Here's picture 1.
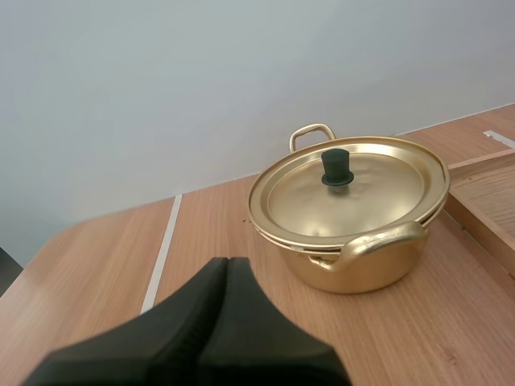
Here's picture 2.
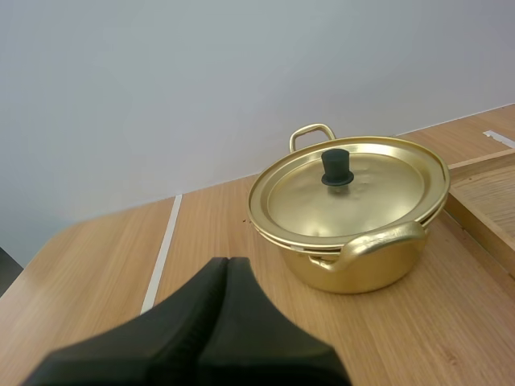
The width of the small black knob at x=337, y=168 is 2.1 cm.
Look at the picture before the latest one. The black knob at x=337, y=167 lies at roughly 25.8 cm from the camera.
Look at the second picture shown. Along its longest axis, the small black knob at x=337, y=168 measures 3.2 cm.
